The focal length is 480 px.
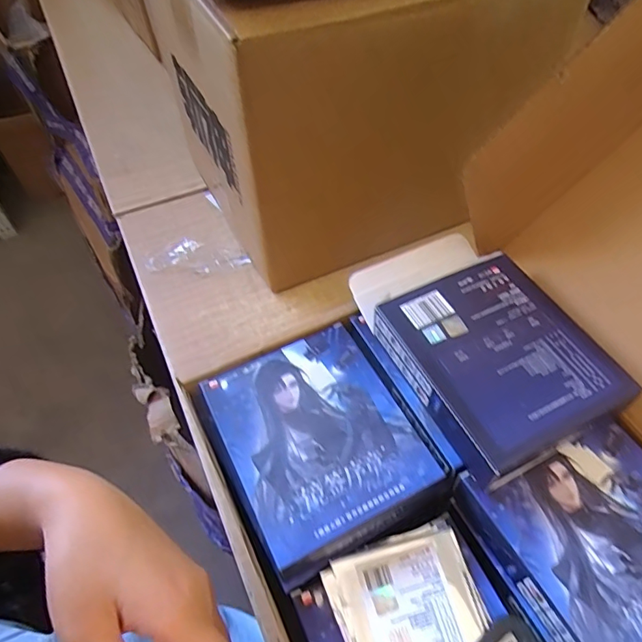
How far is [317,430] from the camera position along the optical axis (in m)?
0.283

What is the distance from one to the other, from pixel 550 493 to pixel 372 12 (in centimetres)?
30.6

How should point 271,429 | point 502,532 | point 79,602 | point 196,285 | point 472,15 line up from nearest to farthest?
point 79,602
point 502,532
point 271,429
point 472,15
point 196,285

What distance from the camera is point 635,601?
22.0 cm

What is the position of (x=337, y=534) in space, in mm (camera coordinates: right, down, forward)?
(9, 110, 246)

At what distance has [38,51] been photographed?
100.5 centimetres

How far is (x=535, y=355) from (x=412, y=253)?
0.375ft

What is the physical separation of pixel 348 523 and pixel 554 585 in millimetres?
104

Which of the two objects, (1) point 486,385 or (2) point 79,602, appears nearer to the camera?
(2) point 79,602

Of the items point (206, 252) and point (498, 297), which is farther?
point (206, 252)

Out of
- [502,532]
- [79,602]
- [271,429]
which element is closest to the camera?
[79,602]

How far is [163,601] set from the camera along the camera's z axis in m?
0.219

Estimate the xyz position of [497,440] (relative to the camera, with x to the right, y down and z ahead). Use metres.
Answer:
(0.090, 0.061, 0.241)

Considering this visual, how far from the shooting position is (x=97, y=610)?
0.709ft

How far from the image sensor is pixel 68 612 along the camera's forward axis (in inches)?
8.51

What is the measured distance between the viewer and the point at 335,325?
1.077ft

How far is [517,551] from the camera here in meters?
0.237

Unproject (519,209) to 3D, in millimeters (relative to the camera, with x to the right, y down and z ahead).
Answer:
(135, -75, 326)

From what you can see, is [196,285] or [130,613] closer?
[130,613]

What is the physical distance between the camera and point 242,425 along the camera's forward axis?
288 mm

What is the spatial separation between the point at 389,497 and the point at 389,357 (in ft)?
0.290

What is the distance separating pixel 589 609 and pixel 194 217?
1.651ft

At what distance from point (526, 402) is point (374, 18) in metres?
0.253
